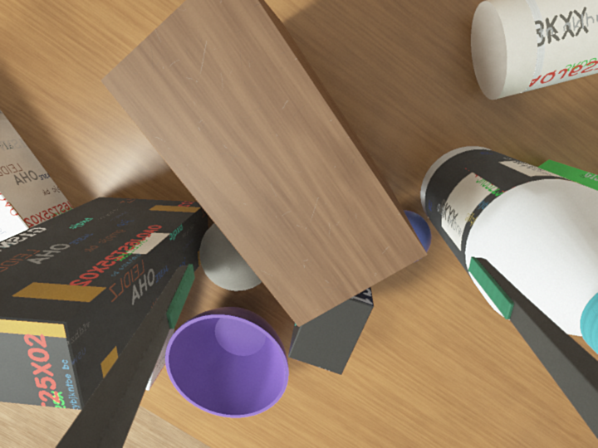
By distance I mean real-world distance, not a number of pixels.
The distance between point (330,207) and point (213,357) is 237 millimeters.
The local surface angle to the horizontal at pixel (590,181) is 90°.
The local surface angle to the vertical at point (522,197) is 0°.
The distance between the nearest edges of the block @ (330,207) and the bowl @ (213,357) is 69 millimeters.
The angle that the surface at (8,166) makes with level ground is 90°.
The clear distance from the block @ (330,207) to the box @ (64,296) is 57 millimeters.
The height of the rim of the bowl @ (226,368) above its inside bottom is 45 millimeters.
